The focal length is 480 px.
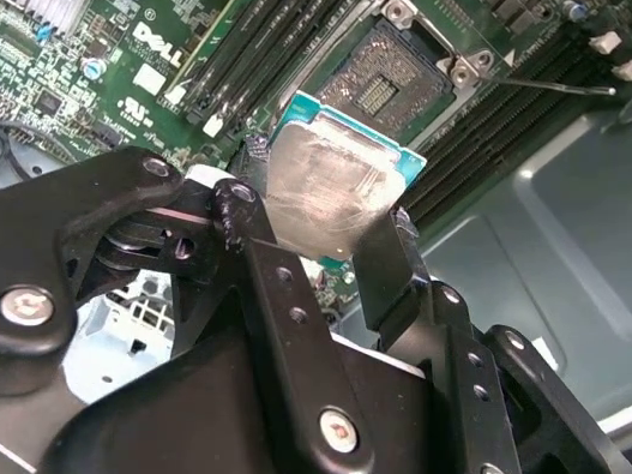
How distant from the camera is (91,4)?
0.215 metres

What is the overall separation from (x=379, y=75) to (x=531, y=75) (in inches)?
3.05

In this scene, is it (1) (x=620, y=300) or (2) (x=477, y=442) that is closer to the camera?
(2) (x=477, y=442)

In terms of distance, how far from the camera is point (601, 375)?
0.592ft

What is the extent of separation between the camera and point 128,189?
9.1 centimetres

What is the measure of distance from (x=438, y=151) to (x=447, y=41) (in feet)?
0.196

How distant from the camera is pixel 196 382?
0.216 feet

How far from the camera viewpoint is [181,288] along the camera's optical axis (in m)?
0.108

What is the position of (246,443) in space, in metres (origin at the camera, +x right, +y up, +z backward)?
(-0.009, -0.027, -0.062)

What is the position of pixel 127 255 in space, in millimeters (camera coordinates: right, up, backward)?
(-39, -4, -98)

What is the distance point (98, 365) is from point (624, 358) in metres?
0.234

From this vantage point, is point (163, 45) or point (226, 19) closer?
point (226, 19)

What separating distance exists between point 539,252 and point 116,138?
226mm

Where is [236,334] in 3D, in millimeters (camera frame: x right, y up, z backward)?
(-13, -16, -78)

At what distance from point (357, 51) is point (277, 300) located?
0.182 metres

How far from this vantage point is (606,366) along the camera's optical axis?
0.593 feet

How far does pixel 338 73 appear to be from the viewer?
23.5 cm

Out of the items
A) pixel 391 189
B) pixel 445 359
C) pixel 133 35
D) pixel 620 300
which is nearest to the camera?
pixel 445 359

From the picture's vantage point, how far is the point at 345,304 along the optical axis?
1.089 ft

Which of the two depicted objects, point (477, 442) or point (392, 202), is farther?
point (392, 202)

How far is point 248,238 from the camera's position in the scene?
9.7 centimetres

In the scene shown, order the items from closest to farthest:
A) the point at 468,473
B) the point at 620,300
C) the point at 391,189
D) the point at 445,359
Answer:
the point at 468,473 < the point at 445,359 < the point at 391,189 < the point at 620,300

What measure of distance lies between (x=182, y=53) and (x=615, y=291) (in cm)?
22.0
